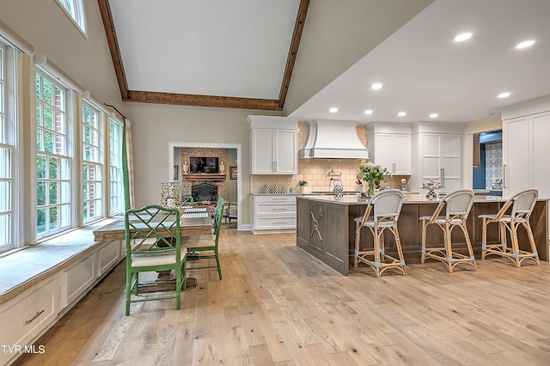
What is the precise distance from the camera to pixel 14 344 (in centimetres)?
178

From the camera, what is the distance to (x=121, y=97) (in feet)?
20.1

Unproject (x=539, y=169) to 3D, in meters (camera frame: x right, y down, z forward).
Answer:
(4.71, -0.24, 5.30)

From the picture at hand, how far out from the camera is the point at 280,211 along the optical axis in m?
6.57

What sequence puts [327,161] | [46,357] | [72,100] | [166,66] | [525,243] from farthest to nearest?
1. [327,161]
2. [166,66]
3. [525,243]
4. [72,100]
5. [46,357]

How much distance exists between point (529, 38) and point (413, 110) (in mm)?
3031

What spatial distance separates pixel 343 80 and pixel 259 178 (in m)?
3.33

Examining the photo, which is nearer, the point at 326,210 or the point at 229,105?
the point at 326,210

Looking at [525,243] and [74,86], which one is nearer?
[74,86]

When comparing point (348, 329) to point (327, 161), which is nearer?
point (348, 329)

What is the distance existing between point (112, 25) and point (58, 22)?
2150mm

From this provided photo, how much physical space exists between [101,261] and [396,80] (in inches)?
176

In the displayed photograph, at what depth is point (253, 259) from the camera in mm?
4359

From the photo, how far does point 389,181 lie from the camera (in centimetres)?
764

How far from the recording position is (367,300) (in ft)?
9.29

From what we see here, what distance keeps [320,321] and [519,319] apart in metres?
1.60

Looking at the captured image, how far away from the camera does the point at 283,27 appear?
18.4ft

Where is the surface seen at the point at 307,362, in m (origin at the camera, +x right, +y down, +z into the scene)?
(0.20, 1.12, 1.84)

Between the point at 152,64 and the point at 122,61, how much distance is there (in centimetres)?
54

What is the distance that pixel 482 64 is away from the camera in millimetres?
3645

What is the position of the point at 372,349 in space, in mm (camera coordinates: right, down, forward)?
(654, 1116, 1995)

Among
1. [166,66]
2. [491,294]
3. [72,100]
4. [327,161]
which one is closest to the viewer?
[491,294]

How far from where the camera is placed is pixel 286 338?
214 cm
